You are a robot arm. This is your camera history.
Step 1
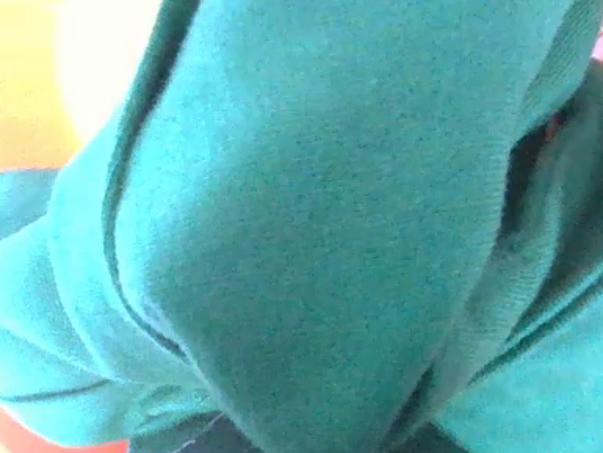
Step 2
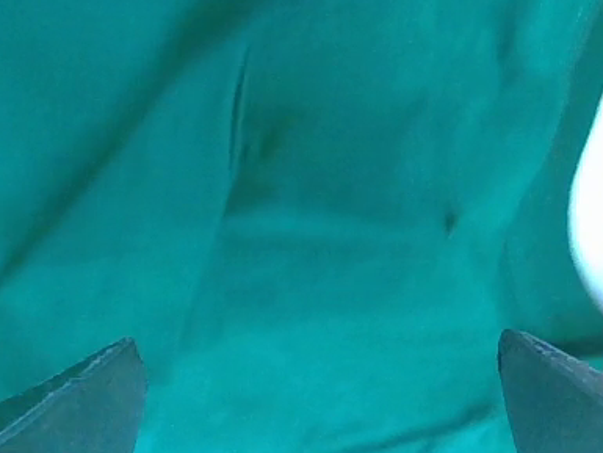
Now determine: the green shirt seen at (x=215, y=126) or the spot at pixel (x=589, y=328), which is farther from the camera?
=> My answer is the spot at pixel (x=589, y=328).
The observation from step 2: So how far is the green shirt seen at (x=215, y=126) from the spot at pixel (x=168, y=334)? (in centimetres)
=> About 7.4 cm, straight-line.
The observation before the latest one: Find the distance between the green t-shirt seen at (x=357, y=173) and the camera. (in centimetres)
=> Its depth is about 7.7 cm.
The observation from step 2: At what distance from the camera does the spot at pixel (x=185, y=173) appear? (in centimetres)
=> 19.6 cm, roughly.
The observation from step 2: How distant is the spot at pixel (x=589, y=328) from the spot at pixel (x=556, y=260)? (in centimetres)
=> Estimated: 3.4 cm.
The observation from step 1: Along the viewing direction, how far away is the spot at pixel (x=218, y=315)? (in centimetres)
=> I'd say 7.7 cm.
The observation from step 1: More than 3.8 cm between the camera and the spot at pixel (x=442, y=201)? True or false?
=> True
